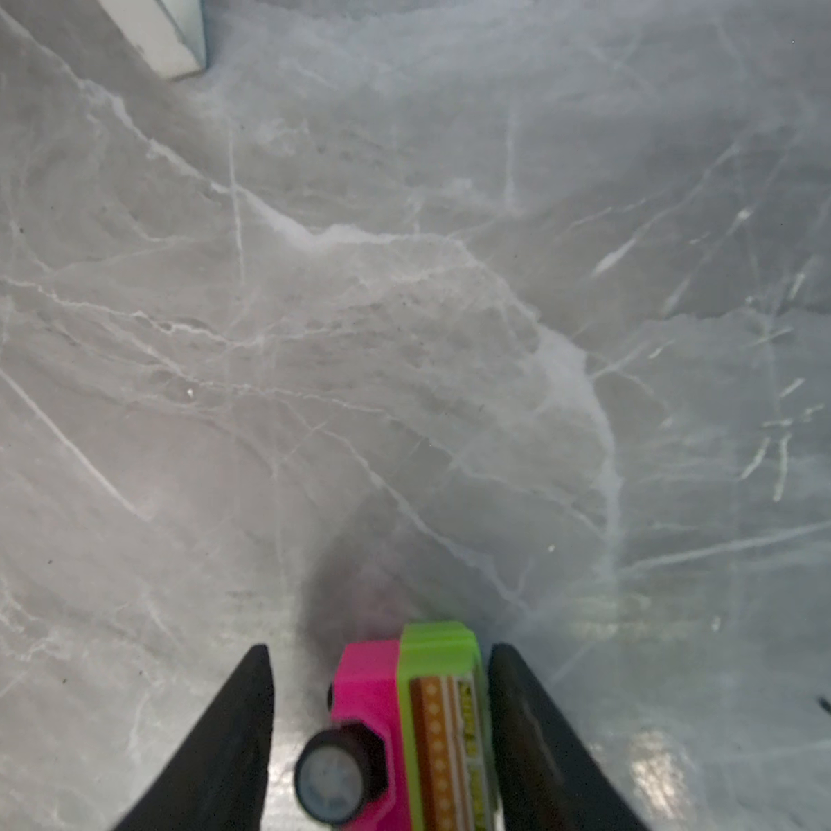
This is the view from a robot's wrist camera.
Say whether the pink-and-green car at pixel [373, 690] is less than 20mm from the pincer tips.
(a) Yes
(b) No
(a)
